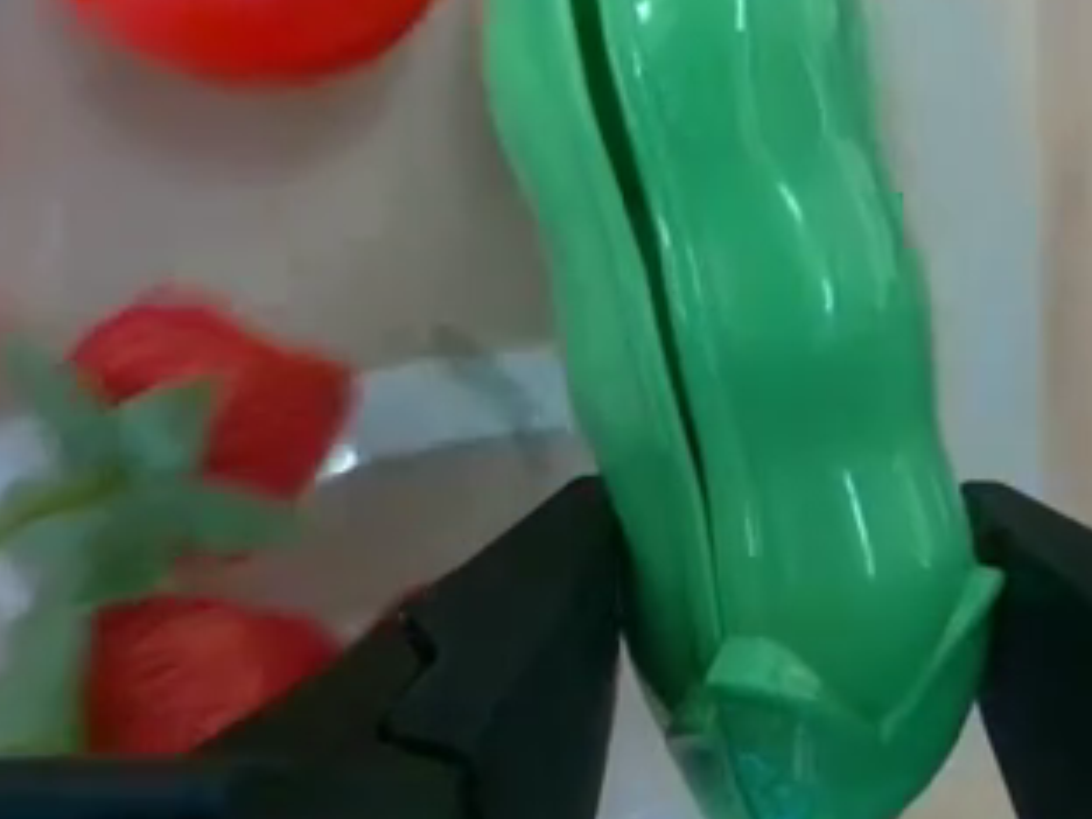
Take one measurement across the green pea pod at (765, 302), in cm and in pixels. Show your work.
Real span ≈ 3.1 cm
Edges: (566, 353), (915, 265)
Span in the image = √((915 - 566)² + (353 - 265)²) = 360 px
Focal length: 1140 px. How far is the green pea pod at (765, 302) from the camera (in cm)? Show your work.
Distance from the camera = focal length · real span / span in the image = 1140 · 3.1 / 360 = 9.8 cm
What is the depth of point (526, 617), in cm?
7.5
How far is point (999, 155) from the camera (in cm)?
25.2
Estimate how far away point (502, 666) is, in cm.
6.8
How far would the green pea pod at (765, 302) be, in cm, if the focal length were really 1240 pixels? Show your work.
Distance from the camera = focal length · real span / span in the image = 1240 · 3.1 / 360 = 10.7 cm
